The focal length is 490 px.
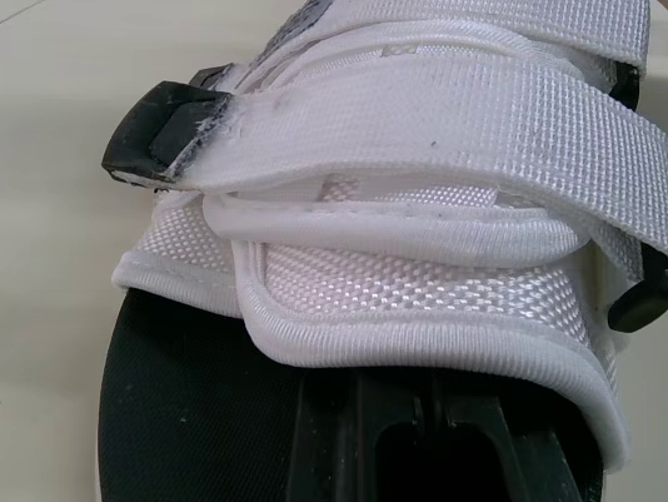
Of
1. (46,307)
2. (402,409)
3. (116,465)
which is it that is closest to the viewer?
(402,409)

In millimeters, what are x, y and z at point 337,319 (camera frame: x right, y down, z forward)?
(0, 9, 62)

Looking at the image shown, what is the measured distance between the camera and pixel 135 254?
0.313 ft

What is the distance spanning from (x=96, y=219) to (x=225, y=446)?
0.09m

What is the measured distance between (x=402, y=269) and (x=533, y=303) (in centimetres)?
1.7

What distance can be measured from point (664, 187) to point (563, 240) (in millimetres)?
23

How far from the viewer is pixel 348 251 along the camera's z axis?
6.8 cm

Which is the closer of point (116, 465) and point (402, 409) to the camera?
point (402, 409)

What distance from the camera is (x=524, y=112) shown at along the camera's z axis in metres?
0.07

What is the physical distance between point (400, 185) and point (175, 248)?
48mm

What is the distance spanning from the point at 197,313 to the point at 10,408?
4.4 cm

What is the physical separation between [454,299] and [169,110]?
7.1cm

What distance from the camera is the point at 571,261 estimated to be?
0.223 ft

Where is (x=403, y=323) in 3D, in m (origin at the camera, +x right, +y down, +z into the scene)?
(0.008, 0.009, 0.059)

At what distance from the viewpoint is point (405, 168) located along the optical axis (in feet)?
0.21

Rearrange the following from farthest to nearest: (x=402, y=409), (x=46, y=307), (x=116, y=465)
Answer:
(x=46, y=307), (x=116, y=465), (x=402, y=409)

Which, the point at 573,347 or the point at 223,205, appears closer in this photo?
the point at 573,347

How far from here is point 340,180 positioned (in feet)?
0.23

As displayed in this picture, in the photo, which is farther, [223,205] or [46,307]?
[46,307]

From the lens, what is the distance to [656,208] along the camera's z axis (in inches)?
2.75

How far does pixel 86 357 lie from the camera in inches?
4.34

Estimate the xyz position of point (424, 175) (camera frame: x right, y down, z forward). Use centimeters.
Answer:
(1.2, -1.0, 6.5)

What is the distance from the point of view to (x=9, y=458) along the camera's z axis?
0.09 meters
